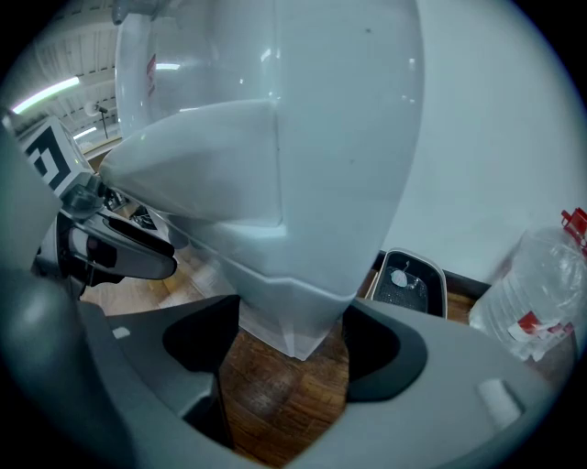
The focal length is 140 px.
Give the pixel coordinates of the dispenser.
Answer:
[295,316]

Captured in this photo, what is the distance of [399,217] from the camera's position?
274 mm

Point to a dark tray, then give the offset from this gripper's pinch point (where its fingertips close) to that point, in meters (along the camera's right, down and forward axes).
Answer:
(408, 279), offset (0.274, 0.060, 0.150)

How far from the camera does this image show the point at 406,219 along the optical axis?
26.4cm

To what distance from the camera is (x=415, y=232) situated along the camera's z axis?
25.9 centimetres

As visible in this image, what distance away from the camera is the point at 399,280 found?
258 mm

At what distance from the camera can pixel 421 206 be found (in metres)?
0.23

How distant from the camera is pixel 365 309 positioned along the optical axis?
0.05m

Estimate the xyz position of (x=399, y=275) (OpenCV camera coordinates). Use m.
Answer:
(0.245, 0.103, 0.267)

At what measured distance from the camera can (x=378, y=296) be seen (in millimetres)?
239

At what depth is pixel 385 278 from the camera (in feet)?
0.89
